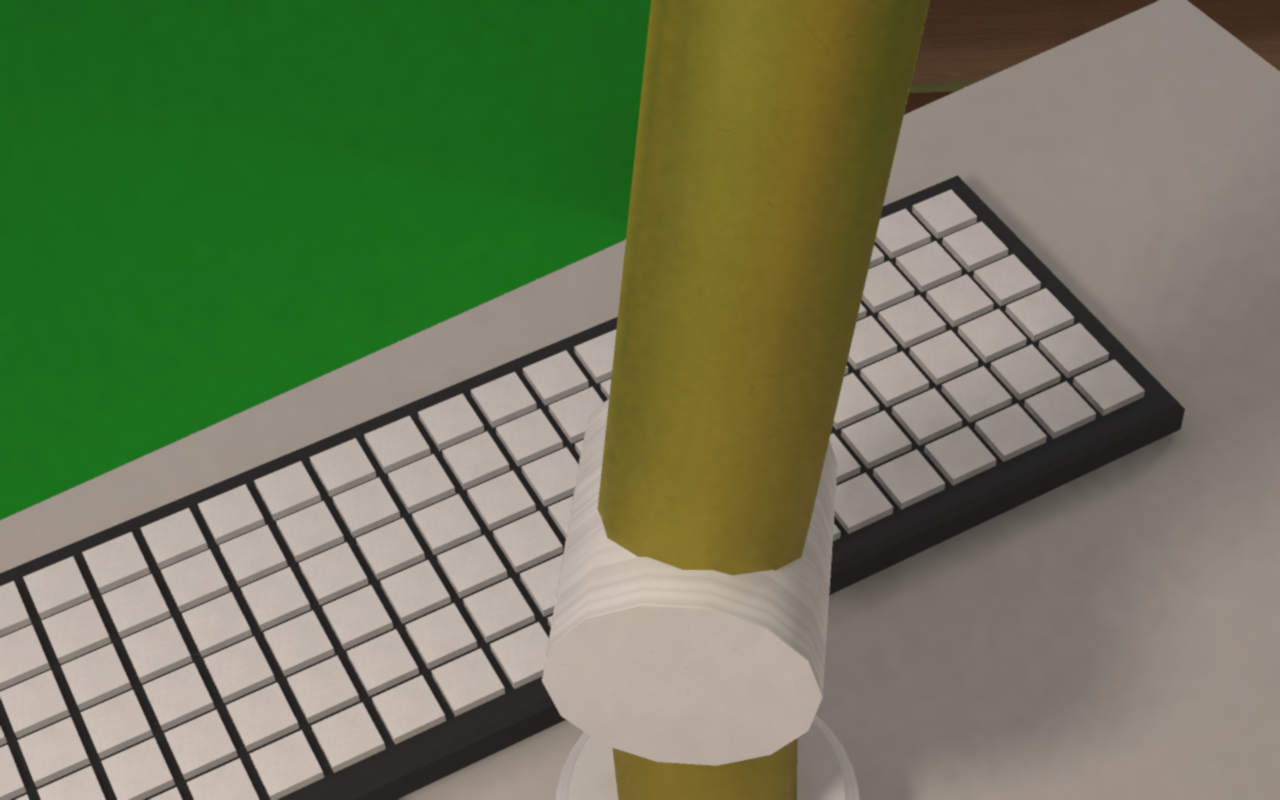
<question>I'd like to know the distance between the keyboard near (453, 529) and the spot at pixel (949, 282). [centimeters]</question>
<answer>19.1 centimeters</answer>
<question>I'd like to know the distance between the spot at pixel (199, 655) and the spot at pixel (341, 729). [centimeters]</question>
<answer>5.5 centimeters</answer>
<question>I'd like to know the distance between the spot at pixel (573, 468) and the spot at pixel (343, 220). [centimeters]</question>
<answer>127.3 centimeters</answer>
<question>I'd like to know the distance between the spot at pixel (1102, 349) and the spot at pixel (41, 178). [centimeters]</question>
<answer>146.6 centimeters</answer>
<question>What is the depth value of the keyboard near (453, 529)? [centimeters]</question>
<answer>65.6 centimeters</answer>
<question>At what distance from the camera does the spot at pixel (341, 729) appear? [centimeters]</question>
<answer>60.9 centimeters</answer>
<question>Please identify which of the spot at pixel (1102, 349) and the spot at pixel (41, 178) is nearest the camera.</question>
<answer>The spot at pixel (1102, 349)</answer>
